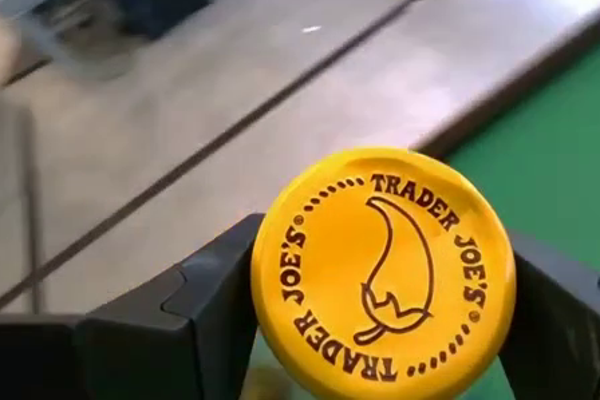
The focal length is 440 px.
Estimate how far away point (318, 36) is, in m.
2.055
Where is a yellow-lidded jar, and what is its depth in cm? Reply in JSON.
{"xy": [382, 269], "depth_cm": 7.4}
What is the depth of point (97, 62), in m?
2.689
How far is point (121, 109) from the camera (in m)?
2.280
